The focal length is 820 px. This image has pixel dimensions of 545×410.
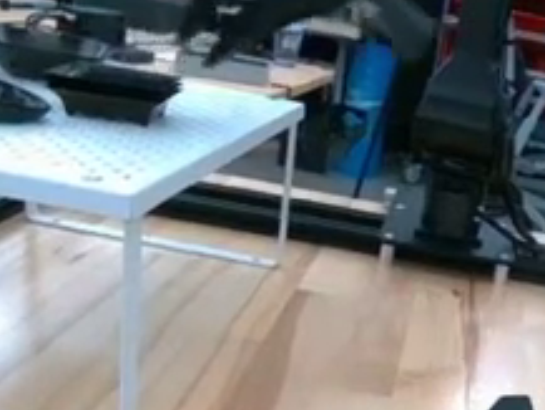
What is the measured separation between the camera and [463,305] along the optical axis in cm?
65.9

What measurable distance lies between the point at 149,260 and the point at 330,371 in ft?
0.689

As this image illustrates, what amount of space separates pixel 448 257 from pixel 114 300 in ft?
0.980

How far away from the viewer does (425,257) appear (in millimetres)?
750

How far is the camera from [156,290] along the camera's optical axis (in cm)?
62.8

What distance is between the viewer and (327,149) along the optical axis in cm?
318.5

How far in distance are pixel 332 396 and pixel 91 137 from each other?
0.198 m

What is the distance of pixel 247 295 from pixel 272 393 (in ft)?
0.484

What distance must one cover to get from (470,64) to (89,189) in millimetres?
391

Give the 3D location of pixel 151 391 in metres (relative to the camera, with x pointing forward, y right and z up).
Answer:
(0.488, -0.067, -0.107)

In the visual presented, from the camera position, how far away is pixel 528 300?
27.06 inches

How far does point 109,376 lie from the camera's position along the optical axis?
499mm

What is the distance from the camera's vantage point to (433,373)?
1.759ft

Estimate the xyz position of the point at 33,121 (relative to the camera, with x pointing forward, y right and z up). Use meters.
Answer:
(0.477, -0.120, 0.041)

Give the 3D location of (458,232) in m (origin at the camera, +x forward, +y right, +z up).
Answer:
(0.747, 0.172, -0.025)

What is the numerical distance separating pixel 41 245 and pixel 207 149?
28.1cm

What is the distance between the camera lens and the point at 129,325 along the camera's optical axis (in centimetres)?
40.2

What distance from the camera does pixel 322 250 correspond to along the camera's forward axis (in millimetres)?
756
